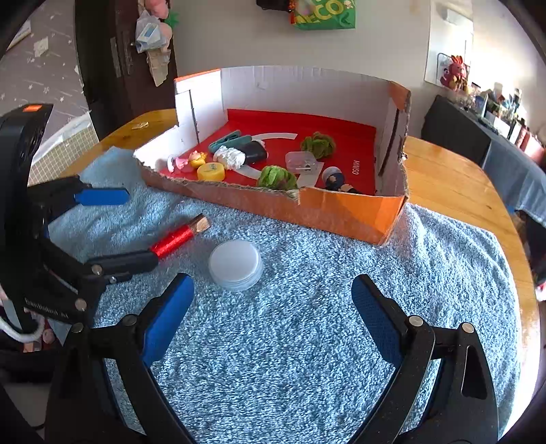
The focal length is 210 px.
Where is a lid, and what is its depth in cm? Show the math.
Position in the image: (235, 264)
Edge pixels: (209, 273), (261, 259)
Size in pixels = sqrt((261 - 209)**2 + (273 - 259)**2) = 54 px
Real size ~ 3.5 cm
Distance = focal length * real size / size in pixels = 210 * 3.5 / 54 = 13.6 cm
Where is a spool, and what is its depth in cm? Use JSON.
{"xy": [174, 239], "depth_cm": 15.4}
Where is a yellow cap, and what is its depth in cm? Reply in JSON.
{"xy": [212, 171], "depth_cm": 19.7}
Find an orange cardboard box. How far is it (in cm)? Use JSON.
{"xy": [341, 212], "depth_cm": 13.0}
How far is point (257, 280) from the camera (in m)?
0.14
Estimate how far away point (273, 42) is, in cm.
83.7
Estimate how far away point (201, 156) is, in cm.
21.8
